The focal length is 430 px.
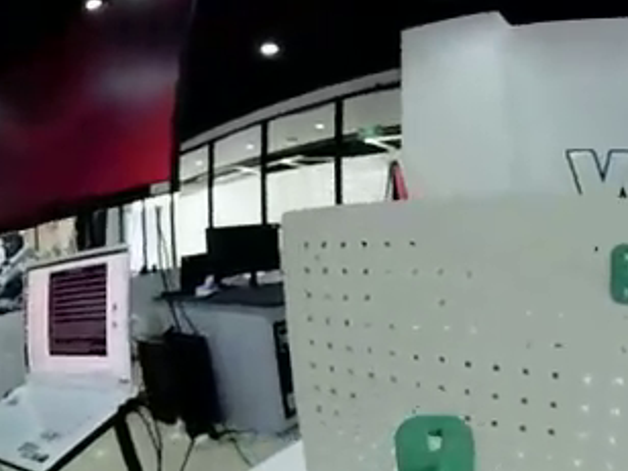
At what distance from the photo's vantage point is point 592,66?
2.194 metres

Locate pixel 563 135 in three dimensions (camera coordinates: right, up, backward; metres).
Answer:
(1.483, 0.693, -2.320)

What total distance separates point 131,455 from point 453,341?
761 millimetres

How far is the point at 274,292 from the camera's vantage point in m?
2.579

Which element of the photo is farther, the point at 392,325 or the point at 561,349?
the point at 392,325

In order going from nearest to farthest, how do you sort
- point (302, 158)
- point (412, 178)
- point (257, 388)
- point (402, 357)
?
point (402, 357)
point (257, 388)
point (412, 178)
point (302, 158)

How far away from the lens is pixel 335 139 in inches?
162.63

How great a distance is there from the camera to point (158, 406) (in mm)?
2535

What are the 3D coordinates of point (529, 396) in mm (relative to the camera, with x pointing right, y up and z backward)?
(170, -128, -297)

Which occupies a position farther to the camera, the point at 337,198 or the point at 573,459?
the point at 337,198

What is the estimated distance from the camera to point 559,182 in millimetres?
2338

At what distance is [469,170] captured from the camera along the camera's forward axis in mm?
2506

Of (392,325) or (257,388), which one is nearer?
(392,325)

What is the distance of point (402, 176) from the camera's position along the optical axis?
106.70 inches

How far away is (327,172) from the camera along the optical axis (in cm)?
421.8

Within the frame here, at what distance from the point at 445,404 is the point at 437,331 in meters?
0.069

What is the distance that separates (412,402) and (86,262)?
25.17 inches

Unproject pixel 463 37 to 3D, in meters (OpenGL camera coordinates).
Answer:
(0.880, 1.359, -2.548)

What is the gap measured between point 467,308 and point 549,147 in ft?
8.237

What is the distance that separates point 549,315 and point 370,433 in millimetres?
229

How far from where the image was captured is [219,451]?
2112 mm

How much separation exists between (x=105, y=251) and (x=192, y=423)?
1.973 meters

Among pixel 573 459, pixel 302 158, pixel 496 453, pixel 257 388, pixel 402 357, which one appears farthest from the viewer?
pixel 302 158
